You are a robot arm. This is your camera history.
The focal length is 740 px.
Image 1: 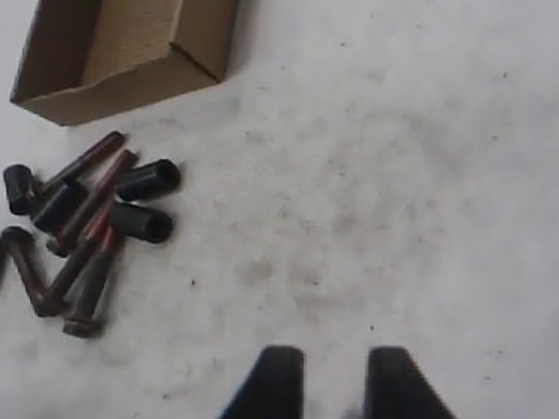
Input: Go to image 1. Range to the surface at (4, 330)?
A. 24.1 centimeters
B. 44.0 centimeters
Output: B
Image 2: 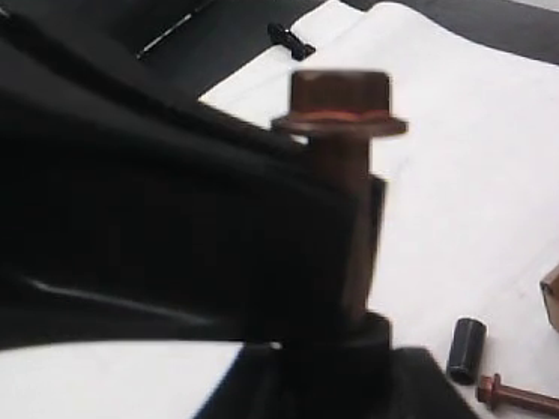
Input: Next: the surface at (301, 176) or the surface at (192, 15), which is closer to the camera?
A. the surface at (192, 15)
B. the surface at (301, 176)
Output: B
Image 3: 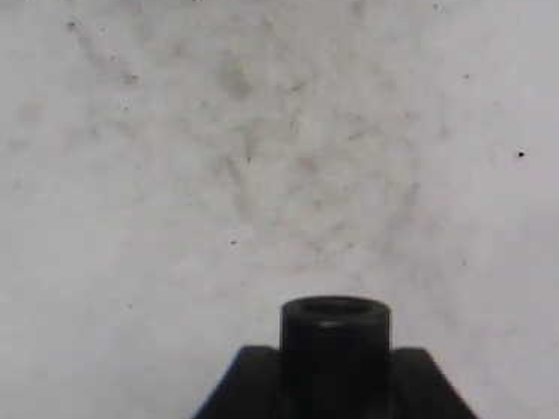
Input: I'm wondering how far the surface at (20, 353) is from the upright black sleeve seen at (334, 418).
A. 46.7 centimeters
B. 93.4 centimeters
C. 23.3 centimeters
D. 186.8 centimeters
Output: C
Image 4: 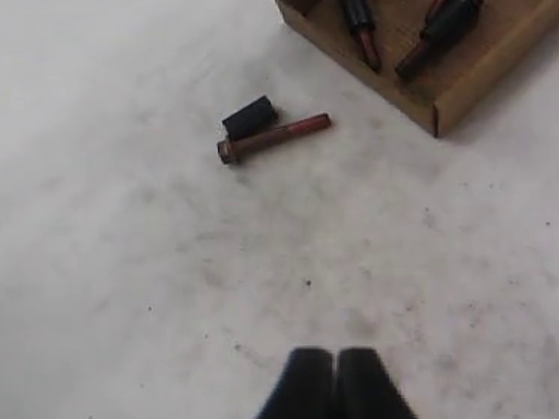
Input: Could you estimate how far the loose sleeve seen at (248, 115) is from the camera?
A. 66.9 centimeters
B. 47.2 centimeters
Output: B
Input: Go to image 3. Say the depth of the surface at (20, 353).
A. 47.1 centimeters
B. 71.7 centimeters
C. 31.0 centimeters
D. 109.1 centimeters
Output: C
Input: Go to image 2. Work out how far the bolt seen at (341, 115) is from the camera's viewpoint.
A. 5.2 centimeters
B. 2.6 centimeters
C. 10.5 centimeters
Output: C
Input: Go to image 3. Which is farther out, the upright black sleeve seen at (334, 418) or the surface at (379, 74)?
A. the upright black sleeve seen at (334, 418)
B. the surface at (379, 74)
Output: B
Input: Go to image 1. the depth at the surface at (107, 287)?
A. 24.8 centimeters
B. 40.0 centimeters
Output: B
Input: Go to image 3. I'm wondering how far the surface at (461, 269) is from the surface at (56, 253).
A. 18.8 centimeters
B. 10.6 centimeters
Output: A
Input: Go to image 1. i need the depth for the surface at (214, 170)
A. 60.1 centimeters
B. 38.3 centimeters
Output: B
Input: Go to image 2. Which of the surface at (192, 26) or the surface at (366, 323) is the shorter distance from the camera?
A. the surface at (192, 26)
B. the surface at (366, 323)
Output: B
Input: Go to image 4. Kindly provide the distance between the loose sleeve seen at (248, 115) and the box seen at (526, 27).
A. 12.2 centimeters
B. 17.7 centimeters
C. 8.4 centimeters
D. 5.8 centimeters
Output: B
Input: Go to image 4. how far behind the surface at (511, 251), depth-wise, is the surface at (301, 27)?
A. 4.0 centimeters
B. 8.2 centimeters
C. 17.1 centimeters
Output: B
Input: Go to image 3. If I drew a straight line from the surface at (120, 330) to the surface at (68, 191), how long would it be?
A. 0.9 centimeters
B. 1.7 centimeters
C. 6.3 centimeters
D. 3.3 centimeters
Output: C
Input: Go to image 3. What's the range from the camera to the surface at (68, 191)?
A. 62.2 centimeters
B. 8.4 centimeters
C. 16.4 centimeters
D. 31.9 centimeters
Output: D
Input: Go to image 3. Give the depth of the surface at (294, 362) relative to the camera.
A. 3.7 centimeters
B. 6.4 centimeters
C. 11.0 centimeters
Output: C
